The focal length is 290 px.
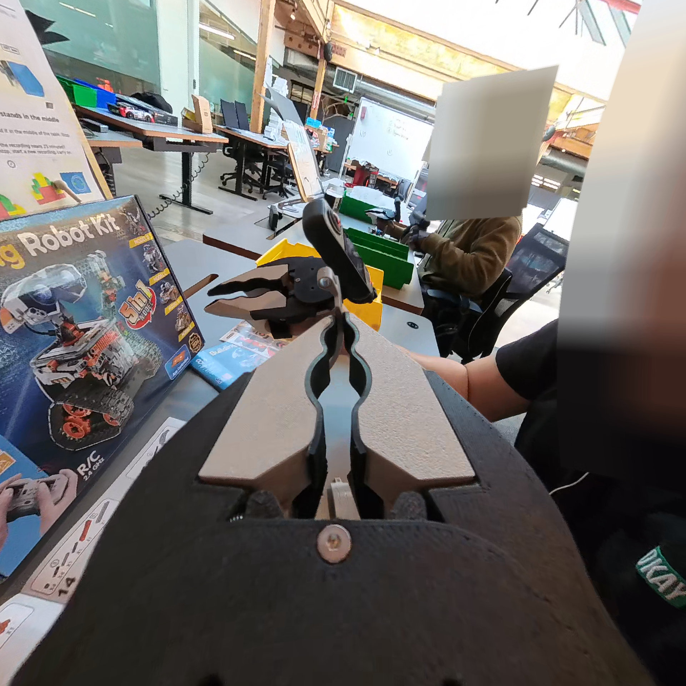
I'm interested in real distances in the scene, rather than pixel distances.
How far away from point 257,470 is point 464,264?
47.37 inches

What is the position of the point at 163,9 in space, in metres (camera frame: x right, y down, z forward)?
(-2.725, -5.067, 4.368)

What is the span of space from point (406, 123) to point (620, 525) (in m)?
4.056

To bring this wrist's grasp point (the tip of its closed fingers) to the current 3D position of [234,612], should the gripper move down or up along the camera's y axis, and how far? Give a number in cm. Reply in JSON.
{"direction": "down", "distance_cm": 5.4}

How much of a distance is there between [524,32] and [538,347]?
643.3 centimetres

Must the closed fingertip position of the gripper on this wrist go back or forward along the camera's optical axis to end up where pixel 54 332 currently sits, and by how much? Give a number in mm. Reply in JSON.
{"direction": "forward", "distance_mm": 101}

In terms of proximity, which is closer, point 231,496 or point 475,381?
point 231,496

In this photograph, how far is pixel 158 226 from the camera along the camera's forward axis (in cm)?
252.1

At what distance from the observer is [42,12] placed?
3034mm

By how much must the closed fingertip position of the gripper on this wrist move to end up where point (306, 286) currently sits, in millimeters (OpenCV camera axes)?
(-40, -49, 168)

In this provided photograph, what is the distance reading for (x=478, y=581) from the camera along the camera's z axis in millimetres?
46

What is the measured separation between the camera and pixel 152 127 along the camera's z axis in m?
2.021

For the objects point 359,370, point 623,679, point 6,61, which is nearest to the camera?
point 623,679

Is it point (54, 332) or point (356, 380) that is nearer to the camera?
point (356, 380)

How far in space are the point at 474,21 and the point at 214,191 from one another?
4.606m

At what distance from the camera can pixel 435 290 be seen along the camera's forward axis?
3.858 feet

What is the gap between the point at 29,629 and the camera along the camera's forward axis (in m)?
0.203

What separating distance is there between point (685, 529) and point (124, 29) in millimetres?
6584

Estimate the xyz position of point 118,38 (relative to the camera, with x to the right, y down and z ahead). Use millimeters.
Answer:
(-3009, -4083, 3862)

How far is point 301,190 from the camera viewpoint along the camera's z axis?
1258mm

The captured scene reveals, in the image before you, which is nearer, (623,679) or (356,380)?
(623,679)

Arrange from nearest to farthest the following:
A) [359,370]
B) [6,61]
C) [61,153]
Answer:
[359,370] < [6,61] < [61,153]

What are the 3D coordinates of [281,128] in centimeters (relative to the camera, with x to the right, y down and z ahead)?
(-98.9, -345.6, 464.4)

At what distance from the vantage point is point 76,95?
1.765m

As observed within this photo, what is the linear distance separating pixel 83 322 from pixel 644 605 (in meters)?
0.533

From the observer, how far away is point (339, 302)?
5.92 inches

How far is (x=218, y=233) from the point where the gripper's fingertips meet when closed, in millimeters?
964
